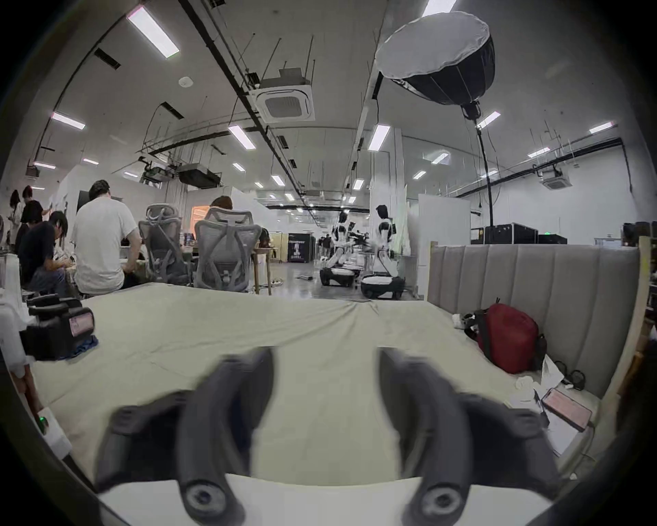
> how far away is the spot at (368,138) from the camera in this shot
5.87m.
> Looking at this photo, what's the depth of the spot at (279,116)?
2.91m.
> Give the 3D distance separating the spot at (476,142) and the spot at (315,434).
8.19m.
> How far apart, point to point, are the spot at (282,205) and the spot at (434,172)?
6.43m.
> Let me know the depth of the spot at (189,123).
4.22m.
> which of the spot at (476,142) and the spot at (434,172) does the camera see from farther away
The spot at (434,172).
